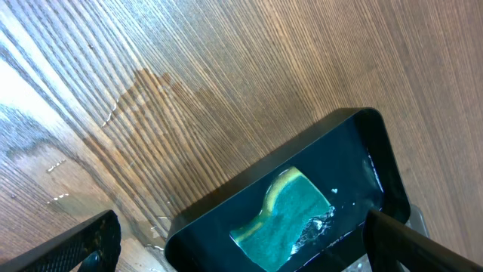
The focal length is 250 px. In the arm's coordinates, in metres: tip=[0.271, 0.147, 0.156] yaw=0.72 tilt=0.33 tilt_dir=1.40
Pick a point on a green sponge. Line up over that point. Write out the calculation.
Green sponge: pixel (296, 202)
Spot straight below the gripper: (199, 128)
Gap right in the picture ≈ 0.101 m
Gap up in the picture ≈ -0.083 m
Picture right, in the arm's axes = (cos(yaw), sin(yaw)) = (cos(0.72), sin(0.72)) = (0.752, 0.659)
Picture up, in the arm's axes = (-sin(yaw), cos(yaw)) = (-0.659, 0.752)
Move = gap right × picture right + gap up × picture up = 0.101 × (0.752, 0.659) + (-0.083) × (-0.659, 0.752) = (0.131, 0.004) m
New position = tip + move = (0.271, 0.147) + (0.131, 0.004) = (0.402, 0.151) m
Distance to move = √(0.131² + 0.004²) = 0.131 m
Lined up before the move (within 0.02 m)? 0.131 ≥ 0.02, so no
